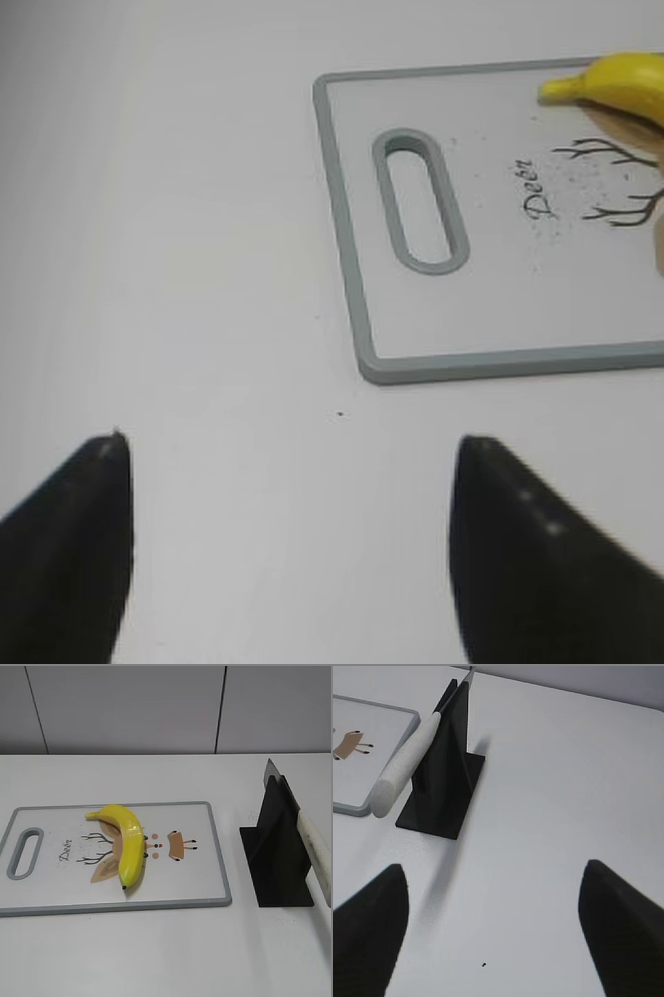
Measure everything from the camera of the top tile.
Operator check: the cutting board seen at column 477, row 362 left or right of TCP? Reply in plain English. Easy: right.
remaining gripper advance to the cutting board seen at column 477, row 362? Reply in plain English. That'd be 25.3cm.
